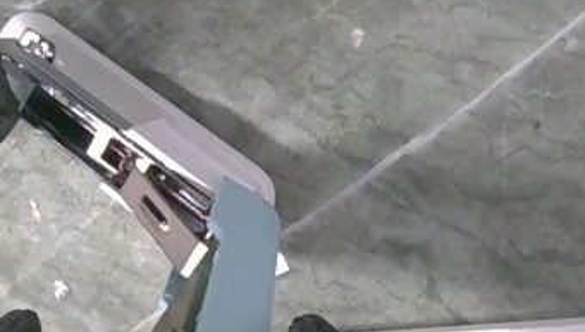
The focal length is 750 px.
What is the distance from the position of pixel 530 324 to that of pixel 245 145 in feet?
0.316

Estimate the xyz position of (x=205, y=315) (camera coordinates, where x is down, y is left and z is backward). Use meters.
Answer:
(0.029, 0.017, -0.143)

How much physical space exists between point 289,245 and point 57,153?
8.6cm

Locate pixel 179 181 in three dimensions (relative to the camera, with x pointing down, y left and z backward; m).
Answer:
(0.004, 0.031, -0.203)

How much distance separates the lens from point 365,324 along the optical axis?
0.748 feet

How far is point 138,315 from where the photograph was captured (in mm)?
248

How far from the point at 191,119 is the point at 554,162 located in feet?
0.339

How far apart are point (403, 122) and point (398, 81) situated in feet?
0.038

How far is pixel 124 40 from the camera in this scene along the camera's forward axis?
0.779 feet

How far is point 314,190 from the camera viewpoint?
0.746 ft

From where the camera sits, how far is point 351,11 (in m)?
0.219

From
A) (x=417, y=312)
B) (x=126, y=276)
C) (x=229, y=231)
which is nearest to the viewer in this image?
(x=229, y=231)

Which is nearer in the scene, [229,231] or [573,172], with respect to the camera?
[229,231]

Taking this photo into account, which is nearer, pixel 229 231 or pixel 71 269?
pixel 229 231

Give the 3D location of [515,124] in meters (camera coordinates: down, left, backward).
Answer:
(-0.010, -0.059, -0.212)

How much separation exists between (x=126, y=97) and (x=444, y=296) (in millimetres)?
111

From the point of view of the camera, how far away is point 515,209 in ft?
0.703

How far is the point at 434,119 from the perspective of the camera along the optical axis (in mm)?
217

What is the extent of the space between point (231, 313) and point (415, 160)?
9.2 centimetres

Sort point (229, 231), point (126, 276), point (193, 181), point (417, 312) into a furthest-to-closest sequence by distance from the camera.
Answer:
point (126, 276) → point (417, 312) → point (193, 181) → point (229, 231)

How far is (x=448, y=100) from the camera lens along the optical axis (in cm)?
21.5

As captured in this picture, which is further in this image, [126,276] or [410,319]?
[126,276]

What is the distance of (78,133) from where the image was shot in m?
0.216
